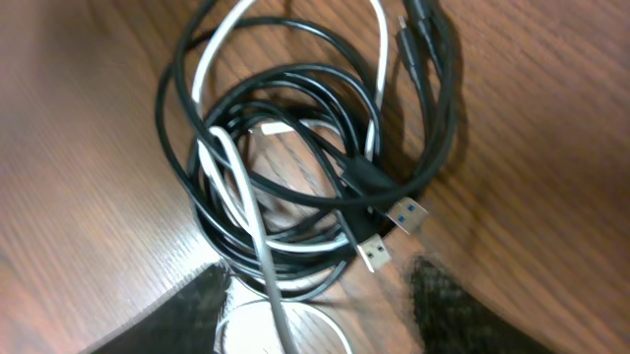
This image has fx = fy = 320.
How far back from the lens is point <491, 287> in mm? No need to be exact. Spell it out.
One hundred fifty millimetres.

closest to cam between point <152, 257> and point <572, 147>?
Point <572, 147>.

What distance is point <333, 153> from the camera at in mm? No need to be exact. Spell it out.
One hundred fifty-one millimetres.

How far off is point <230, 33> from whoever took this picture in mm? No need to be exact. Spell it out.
One hundred eighty-eight millimetres.

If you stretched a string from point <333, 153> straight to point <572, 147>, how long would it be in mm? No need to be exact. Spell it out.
One hundred six millimetres.

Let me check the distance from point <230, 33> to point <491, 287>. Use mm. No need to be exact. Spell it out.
One hundred ninety-four millimetres.

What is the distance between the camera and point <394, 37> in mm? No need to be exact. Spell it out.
One hundred sixty-one millimetres.

